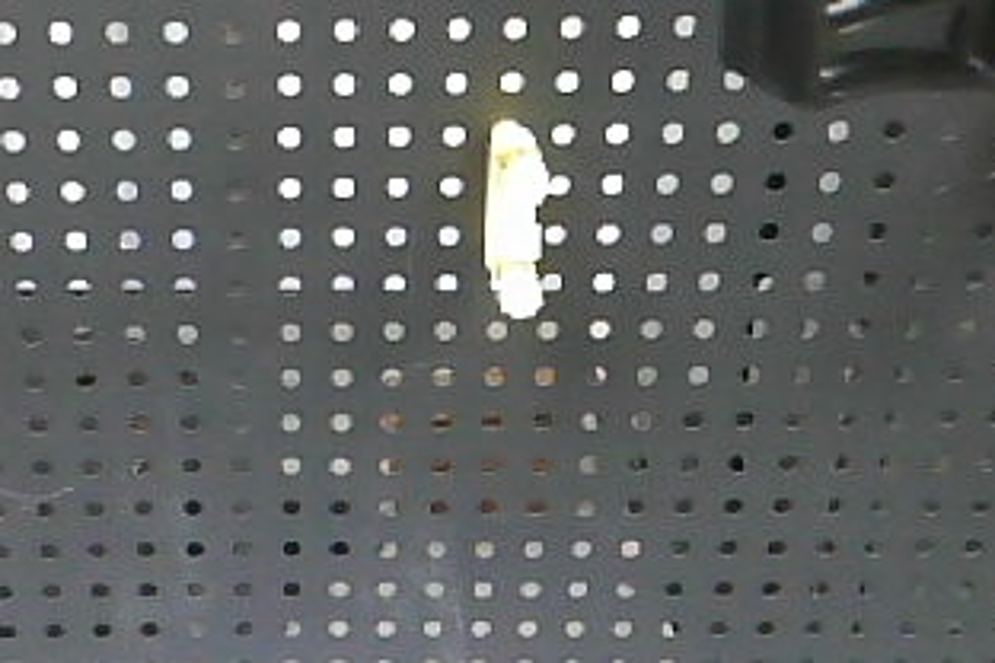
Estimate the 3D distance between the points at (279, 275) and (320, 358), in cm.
3.0
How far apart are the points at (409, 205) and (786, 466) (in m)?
0.151
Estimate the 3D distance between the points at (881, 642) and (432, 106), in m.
0.247
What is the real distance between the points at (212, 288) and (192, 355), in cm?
2.3
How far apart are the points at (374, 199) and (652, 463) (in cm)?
12.6
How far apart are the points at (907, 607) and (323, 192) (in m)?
0.244
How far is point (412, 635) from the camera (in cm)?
52.6
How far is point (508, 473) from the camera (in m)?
0.499
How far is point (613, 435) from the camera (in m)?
0.492
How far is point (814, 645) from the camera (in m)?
0.530
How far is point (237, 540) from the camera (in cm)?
51.2
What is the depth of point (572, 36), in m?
0.439
